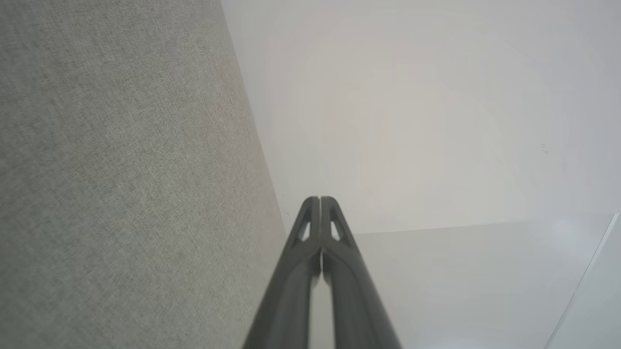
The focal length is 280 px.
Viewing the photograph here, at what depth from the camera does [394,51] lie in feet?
1.780

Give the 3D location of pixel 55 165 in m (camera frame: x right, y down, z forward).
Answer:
(-0.125, -0.004, 0.137)

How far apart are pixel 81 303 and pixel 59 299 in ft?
0.041

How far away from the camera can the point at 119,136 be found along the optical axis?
0.172 meters

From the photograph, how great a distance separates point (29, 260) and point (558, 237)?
104.8cm

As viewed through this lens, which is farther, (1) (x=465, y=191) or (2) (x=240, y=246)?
(1) (x=465, y=191)

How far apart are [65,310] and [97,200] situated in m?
0.056

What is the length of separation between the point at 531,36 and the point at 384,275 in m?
0.767

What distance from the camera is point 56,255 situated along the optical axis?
13.7 centimetres

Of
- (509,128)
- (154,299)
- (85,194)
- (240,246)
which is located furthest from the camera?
(509,128)

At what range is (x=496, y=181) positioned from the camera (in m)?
0.676

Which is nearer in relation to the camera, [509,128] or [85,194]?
[85,194]

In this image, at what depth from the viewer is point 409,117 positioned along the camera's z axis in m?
0.616

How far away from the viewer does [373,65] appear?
22.15 inches

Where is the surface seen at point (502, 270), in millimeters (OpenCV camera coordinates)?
(619, 313, 864)

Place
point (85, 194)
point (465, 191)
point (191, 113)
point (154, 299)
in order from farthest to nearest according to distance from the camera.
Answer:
1. point (465, 191)
2. point (191, 113)
3. point (154, 299)
4. point (85, 194)

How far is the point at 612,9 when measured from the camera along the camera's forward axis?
41.3 cm

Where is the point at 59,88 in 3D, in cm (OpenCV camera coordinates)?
(-12.7, -4.4, 13.7)

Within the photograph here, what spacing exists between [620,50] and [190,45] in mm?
740

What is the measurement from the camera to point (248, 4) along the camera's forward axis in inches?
20.77

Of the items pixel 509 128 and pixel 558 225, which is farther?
pixel 558 225

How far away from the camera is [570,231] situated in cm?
72.7

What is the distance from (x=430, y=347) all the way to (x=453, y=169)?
884 mm
